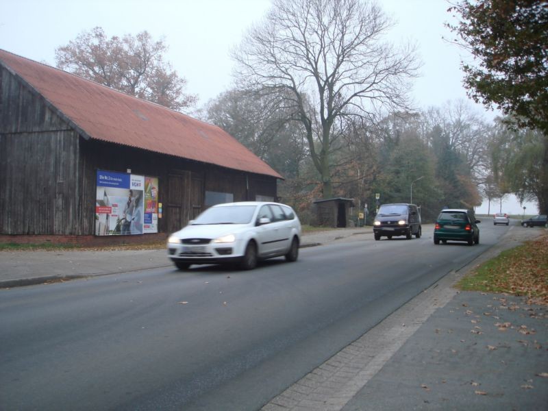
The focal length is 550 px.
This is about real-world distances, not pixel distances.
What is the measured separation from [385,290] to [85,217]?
1565 cm

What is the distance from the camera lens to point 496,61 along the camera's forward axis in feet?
40.4

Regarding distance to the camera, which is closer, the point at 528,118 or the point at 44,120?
the point at 528,118

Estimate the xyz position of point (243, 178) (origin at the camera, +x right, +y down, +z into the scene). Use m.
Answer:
(-1.98, -1.76, 35.41)

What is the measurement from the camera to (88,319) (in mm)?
7277

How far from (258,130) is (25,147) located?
20.8 m

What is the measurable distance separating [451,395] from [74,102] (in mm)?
23407

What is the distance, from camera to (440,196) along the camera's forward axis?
260 ft

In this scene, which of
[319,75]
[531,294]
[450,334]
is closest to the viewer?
[450,334]

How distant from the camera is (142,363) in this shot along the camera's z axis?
5301 millimetres

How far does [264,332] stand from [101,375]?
2.32 meters

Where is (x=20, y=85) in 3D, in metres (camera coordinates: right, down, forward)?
(-10.84, -5.15, 23.34)

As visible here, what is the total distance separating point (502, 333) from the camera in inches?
257

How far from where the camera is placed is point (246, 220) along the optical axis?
45.6 feet

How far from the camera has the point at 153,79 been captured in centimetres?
5112

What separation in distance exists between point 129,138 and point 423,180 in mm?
58063

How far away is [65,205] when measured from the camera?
890 inches

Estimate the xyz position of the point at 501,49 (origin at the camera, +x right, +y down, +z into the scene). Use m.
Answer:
(5.12, -3.50, 12.25)

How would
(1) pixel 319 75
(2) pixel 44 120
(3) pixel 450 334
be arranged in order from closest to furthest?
(3) pixel 450 334
(2) pixel 44 120
(1) pixel 319 75

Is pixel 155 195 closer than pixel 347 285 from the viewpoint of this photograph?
No

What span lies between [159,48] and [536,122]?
44183 mm

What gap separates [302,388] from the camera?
4738 millimetres
